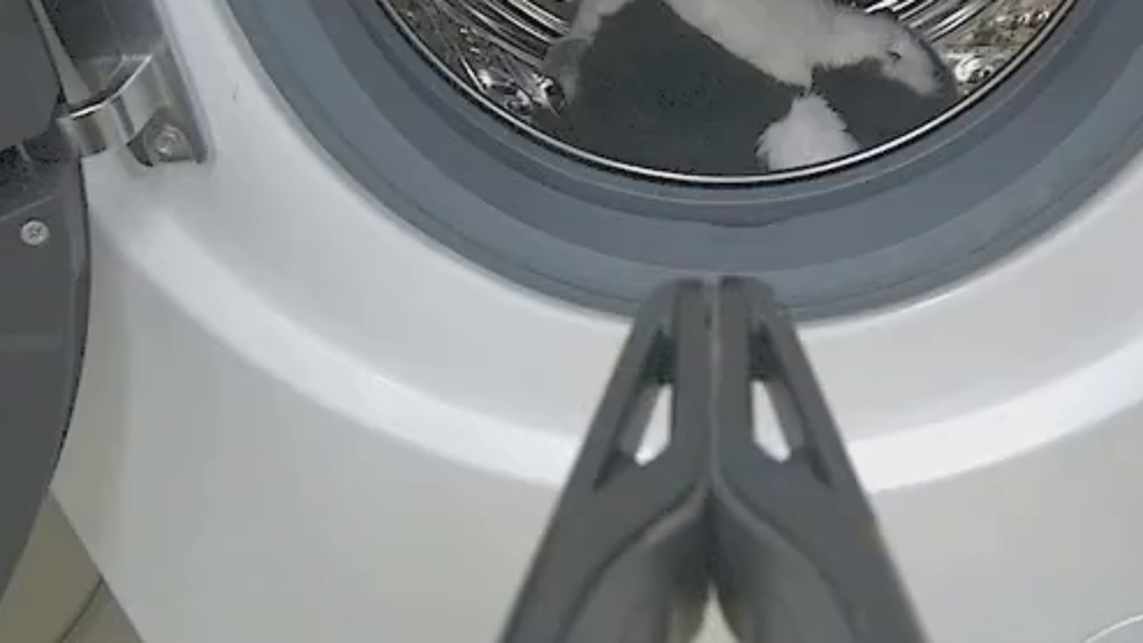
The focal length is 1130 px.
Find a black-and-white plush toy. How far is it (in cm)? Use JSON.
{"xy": [729, 75], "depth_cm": 59.1}
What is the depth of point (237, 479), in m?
0.474
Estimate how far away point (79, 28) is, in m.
0.370
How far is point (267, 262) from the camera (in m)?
0.434
